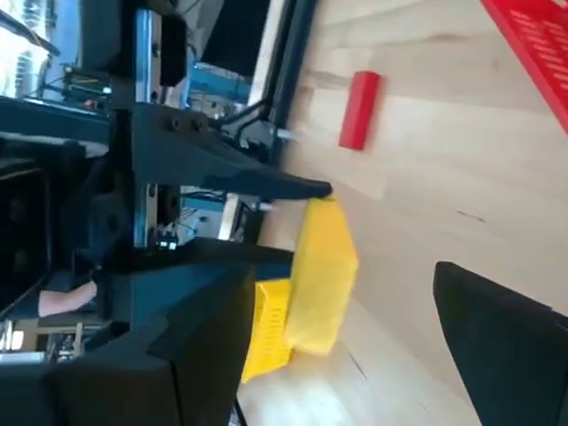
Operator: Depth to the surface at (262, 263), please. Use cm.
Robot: 16.8
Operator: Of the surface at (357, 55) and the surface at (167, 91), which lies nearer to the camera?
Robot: surface at (167, 91)
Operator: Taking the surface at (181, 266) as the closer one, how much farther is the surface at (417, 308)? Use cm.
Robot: 11.9
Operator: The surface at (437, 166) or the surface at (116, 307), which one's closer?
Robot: surface at (116, 307)
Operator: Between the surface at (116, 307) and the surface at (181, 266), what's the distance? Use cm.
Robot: 3.6
